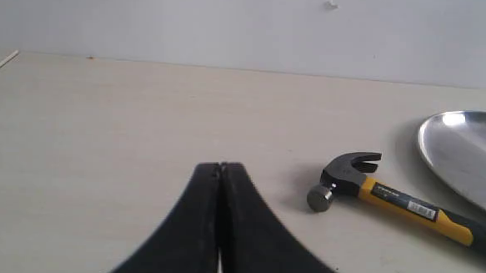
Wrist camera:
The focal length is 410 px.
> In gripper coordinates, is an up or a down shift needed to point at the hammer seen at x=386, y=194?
Move down.
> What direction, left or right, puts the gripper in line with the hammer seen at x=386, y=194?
Right for the hammer seen at x=386, y=194.
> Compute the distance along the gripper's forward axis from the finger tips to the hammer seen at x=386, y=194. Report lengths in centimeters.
Roughly 24 centimeters ahead of the tips.
